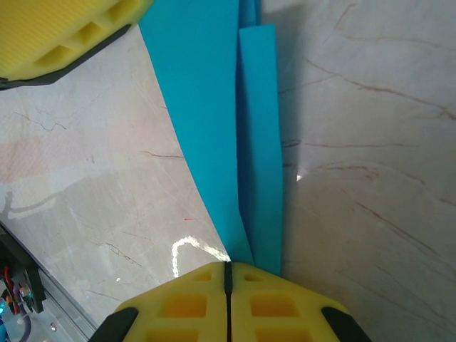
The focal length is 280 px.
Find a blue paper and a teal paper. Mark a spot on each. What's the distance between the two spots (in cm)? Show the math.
Blue paper: at (260, 171), depth ≈ 7.1 cm
Teal paper: at (190, 35), depth ≈ 7.3 cm
Gap in the image plane ≈ 4.0 cm
Depth gap = 7.3 - 7.1 = 0.2 cm
Straight-line distance = √(gap in the image plane² + depth gap²) = √(4.0² + 0.2²) = 4.0 cm
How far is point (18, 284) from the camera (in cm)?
33.0
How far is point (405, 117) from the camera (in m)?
0.05
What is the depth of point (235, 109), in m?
0.07
